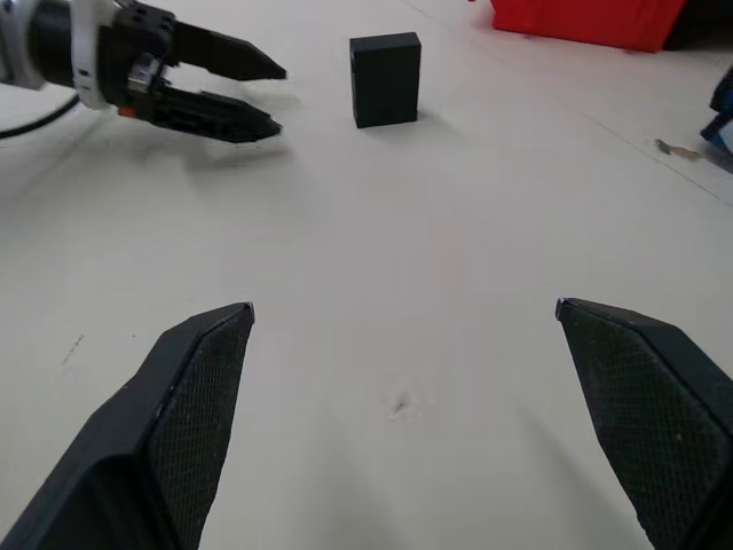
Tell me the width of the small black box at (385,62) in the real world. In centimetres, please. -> 4.5
